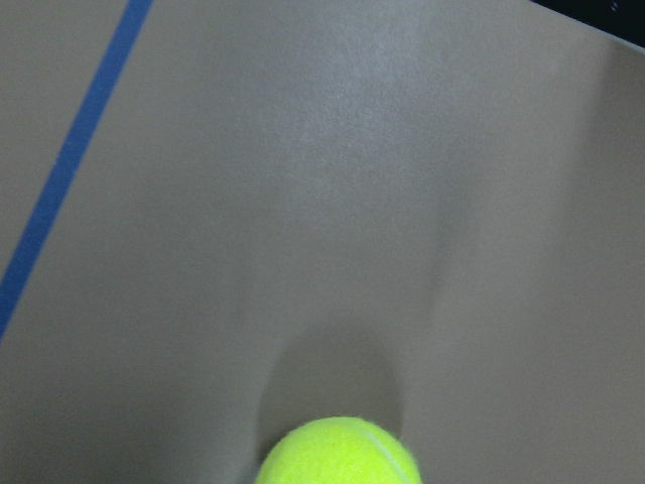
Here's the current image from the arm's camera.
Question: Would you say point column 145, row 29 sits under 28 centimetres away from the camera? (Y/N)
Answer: Y

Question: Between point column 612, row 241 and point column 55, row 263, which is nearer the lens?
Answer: point column 55, row 263

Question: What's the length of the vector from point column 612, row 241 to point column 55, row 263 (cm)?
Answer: 27.4

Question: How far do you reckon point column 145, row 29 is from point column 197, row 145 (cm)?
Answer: 5.8

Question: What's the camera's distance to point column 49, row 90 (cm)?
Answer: 20.4

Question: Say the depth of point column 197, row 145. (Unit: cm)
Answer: 21.3

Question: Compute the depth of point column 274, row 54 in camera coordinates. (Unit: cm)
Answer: 22.2

